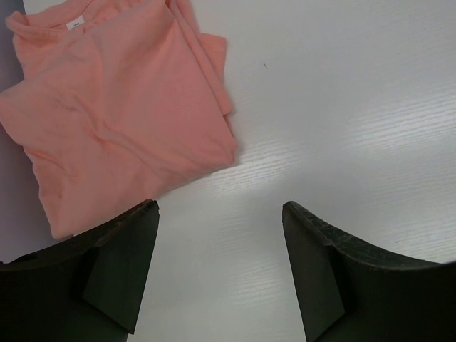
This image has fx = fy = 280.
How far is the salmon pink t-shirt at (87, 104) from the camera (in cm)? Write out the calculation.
True span ≈ 25.7 cm
Endpoints: (13, 138), (225, 41)
Apparent span = √((225 - 13)² + (138 - 41)²) = 233 px
Distance = focal length × true span / apparent span = 280 × 25.7 / 233 = 30.9 cm
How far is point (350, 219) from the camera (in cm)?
28.5
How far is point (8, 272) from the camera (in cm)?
5.4
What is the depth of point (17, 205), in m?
0.32
